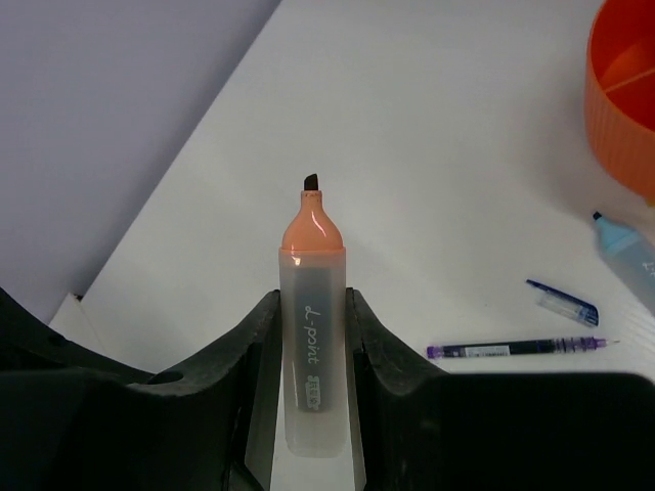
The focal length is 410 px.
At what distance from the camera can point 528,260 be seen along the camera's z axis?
292 mm

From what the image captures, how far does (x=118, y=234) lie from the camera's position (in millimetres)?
570

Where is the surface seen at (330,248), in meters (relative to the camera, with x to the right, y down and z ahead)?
(0.000, 0.000, 0.135)

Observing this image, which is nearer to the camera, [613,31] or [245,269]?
[613,31]

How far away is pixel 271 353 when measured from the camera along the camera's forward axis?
0.11 metres

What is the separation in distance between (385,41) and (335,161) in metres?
0.14

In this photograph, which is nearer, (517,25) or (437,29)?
(517,25)

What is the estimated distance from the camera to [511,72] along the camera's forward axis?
34.4 centimetres

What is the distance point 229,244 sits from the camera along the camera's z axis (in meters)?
0.44

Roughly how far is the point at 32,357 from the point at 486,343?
0.878ft

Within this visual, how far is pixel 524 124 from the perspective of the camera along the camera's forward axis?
12.77 inches

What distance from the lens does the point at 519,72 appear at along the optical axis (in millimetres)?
340

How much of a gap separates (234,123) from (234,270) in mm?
195

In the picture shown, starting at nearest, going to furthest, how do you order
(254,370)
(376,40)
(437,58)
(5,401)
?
(5,401) → (254,370) → (437,58) → (376,40)

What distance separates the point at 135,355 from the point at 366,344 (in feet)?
1.47

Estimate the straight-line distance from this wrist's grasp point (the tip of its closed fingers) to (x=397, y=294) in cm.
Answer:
19.4

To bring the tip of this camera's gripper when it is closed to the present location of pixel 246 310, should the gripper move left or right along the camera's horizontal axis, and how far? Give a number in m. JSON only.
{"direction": "left", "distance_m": 0.078}

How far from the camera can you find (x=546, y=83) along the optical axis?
1.071 feet

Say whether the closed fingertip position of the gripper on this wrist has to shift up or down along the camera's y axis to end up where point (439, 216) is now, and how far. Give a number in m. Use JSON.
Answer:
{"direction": "up", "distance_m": 0.046}

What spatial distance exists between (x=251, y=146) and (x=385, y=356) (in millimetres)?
426

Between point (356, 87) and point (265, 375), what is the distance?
384 mm

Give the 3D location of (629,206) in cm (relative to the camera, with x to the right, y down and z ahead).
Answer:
(20.4, -2.9, 27.2)

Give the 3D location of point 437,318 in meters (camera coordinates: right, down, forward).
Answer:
(0.083, 0.054, 0.311)

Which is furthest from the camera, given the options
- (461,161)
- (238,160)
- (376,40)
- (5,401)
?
(238,160)

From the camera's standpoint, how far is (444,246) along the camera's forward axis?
1.070 feet

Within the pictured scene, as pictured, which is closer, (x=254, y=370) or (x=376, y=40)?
(x=254, y=370)

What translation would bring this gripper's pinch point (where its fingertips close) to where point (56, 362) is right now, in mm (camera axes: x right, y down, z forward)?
(-113, 30, 24)
